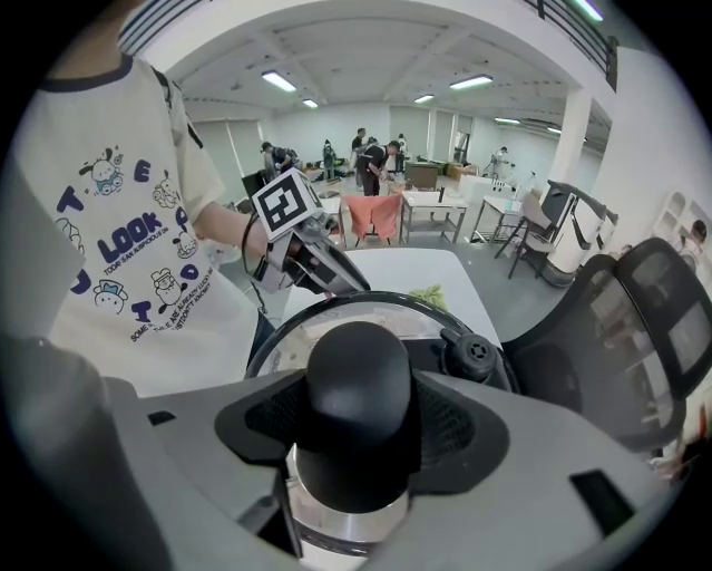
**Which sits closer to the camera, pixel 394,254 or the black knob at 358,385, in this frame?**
black knob at 358,385

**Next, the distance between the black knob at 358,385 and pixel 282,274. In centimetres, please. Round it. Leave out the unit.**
17

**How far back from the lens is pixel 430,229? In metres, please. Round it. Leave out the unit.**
2.00

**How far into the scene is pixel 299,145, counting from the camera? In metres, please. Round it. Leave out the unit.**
4.26

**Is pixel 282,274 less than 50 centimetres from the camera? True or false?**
true

